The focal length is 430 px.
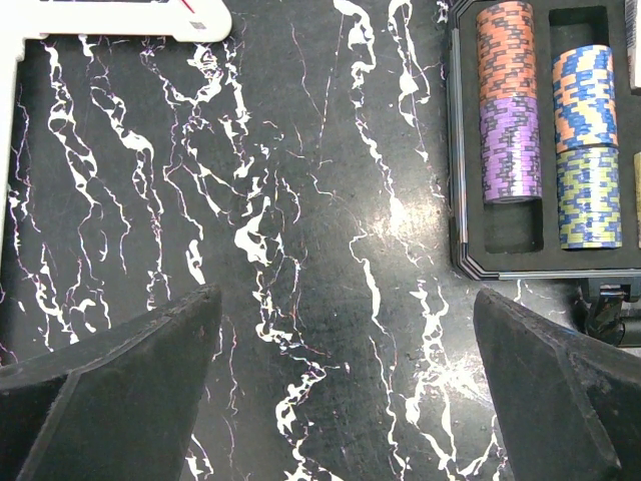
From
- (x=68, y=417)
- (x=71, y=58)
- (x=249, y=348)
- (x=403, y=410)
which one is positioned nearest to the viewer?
(x=68, y=417)

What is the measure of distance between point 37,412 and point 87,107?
40.8cm

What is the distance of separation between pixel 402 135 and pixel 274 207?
0.406ft

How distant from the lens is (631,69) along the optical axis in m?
0.28

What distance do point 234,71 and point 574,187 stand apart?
0.955 feet

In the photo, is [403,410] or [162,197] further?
[162,197]

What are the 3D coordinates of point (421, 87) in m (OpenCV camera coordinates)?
(0.085, -0.129, 0.361)

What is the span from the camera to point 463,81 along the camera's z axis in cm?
30.8

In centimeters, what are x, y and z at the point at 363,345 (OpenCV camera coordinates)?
(3.6, 8.7, 35.7)

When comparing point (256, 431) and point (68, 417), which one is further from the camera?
point (256, 431)

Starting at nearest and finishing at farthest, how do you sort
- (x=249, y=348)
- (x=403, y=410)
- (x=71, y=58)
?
(x=403, y=410) < (x=249, y=348) < (x=71, y=58)

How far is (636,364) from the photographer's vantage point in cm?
7.7

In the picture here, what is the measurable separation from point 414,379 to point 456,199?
0.15 meters

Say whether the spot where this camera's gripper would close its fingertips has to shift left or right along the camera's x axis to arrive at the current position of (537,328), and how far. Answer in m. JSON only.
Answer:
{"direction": "right", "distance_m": 0.043}

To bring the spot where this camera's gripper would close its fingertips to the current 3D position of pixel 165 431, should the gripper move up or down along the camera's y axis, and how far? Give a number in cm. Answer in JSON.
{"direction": "down", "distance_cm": 2.8}

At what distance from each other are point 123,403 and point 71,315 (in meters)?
0.36

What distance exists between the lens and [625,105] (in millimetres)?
283

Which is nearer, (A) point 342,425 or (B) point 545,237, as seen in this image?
(B) point 545,237

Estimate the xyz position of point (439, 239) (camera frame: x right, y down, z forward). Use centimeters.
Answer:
(9.8, 0.0, 35.2)

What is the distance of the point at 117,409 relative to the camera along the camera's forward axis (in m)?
0.09

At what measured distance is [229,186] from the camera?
0.38 metres

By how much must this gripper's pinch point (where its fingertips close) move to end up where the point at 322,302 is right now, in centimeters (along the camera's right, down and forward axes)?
(-0.7, 3.3, 21.6)

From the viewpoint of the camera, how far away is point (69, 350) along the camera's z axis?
9.4cm

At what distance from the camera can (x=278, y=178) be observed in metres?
0.38

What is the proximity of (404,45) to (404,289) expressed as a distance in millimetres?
206

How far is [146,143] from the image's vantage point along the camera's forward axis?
39.7cm

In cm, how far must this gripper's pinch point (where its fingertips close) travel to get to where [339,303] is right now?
21.6
